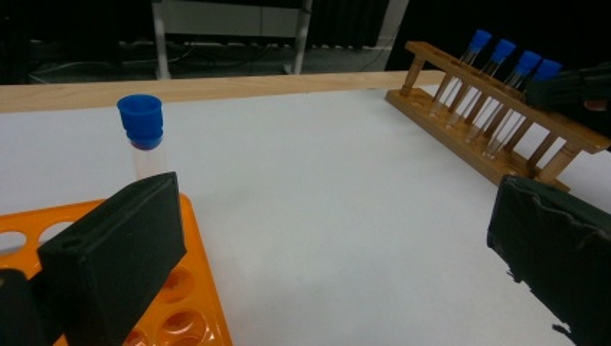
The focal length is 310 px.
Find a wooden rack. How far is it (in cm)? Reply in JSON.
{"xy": [409, 98], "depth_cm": 44.4}
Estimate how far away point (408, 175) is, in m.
0.329
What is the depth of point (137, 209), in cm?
6.8
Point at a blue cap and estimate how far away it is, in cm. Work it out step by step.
Pixel: (139, 105)
Edges: (139, 94), (139, 147)
Size in the image = 147 - 94 = 53 px
Actual size: about 2.2 cm
Depth = focal length * actual size / size in the image = 310 * 2.2 / 53 = 12.9 cm
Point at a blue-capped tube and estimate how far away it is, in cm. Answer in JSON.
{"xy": [482, 36], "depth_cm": 34.0}
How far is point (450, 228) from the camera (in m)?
0.279
